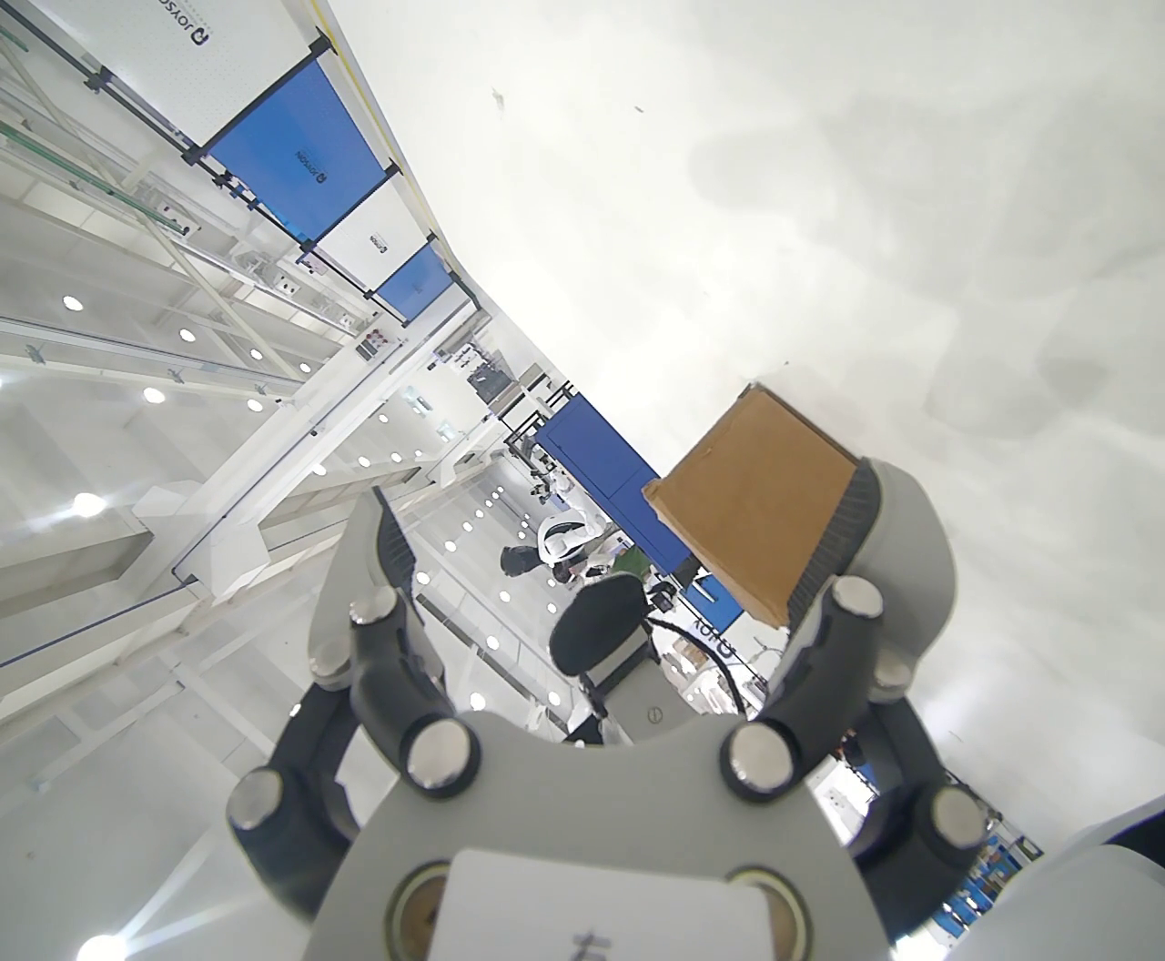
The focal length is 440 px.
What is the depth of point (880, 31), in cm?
8.0
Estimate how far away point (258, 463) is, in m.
4.150
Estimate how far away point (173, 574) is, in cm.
363.8
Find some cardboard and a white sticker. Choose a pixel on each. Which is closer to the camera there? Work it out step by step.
Cardboard: at (754, 495), depth ~ 21.0 cm
White sticker: at (503, 905), depth ~ 4.4 cm
Depths: 4.4 < 21.0
Closer to the camera: white sticker
